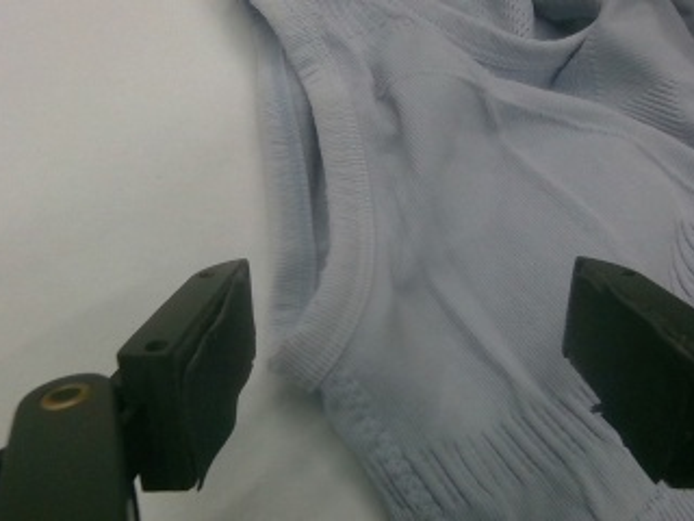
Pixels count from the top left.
The camera depth at point [137, 222] is 154 mm.
From point [406, 72] to point [352, 302] it is 104 mm.
Point [352, 302] appears at a camera distance of 119 mm.
The vector from point [597, 129] to point [46, 146] has a length of 211 mm.
Measured from the camera, point [597, 129] is 194 mm away.
By my estimate, point [567, 226] is 163 mm from the camera.
